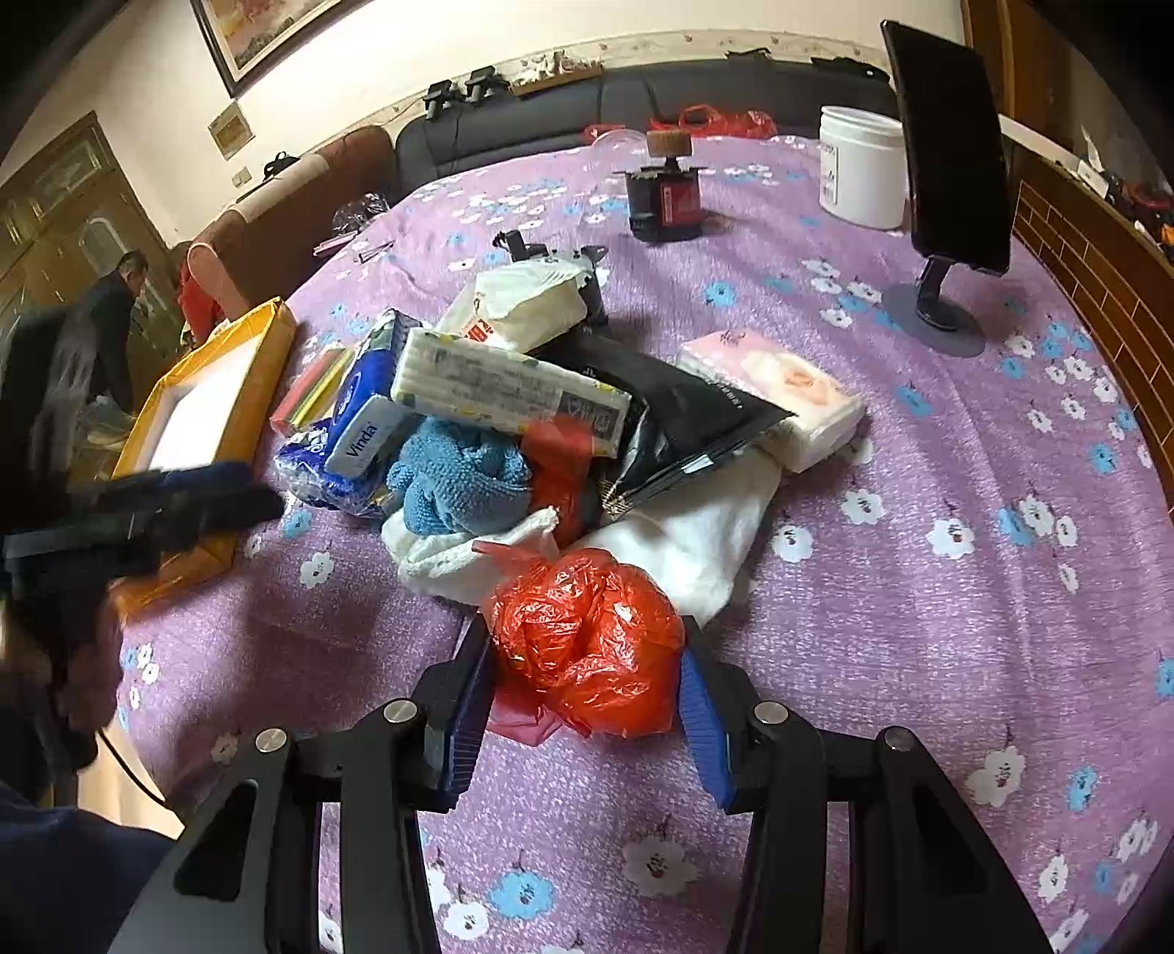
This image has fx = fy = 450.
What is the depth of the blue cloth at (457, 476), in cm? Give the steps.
Real size: about 3.3 cm
Edges: (456, 423), (460, 532)
Apparent size = sqrt((460 - 456)^2 + (532 - 423)^2) = 109 px
Distance = focal length * real size / apparent size = 450 * 3.3 / 109 = 13.6 cm
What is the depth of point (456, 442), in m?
0.129
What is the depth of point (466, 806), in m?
0.136
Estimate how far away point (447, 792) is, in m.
0.061
